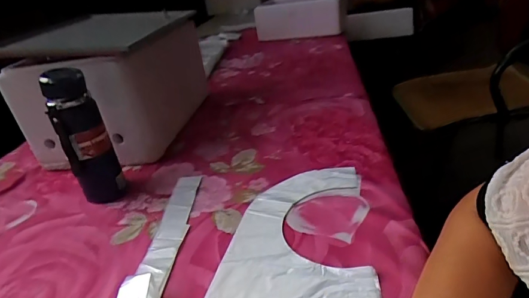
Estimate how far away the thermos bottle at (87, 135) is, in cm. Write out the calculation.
Edge pixels: (53, 69), (113, 201)
Physical span ≈ 25.6 cm
Span in pixels = √((113 - 53)² + (201 - 69)²) = 145 px
Focal length ≈ 370 px
Distance = focal length × physical span / span in pixels = 370 × 25.6 / 145 = 65.3 cm
